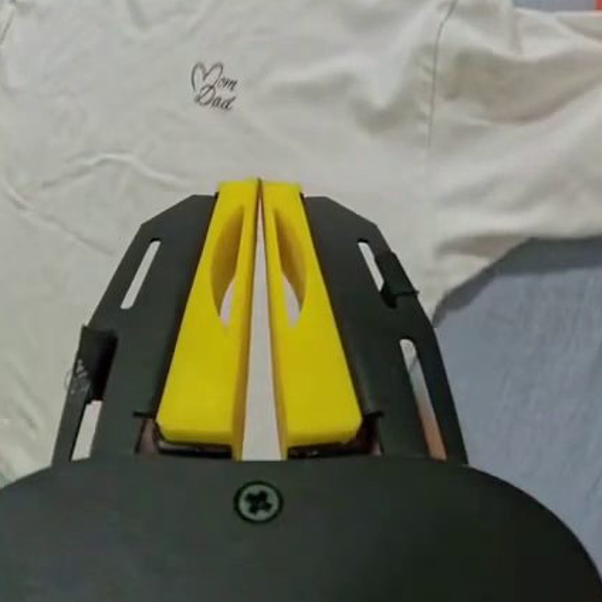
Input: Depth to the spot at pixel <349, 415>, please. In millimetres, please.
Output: 69
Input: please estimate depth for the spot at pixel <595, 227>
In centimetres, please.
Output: 21.6
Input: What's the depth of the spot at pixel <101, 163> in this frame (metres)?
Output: 0.338
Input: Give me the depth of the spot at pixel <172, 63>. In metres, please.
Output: 0.305
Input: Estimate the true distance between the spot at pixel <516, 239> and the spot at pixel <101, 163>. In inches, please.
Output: 14.3
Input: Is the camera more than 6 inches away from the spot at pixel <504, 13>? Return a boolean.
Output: True
